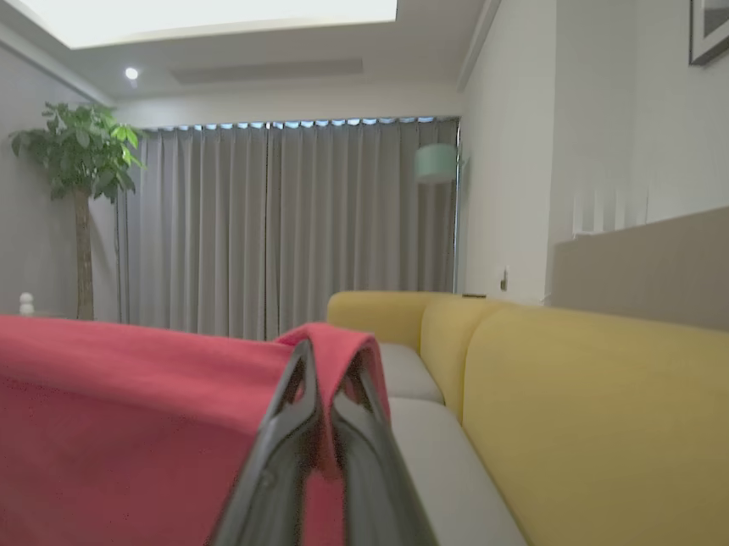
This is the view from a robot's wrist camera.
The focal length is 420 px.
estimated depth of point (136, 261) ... 3561 mm
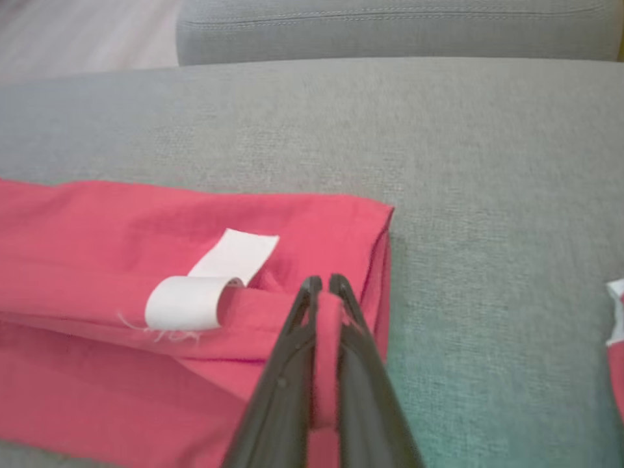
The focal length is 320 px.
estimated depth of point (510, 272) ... 149 mm
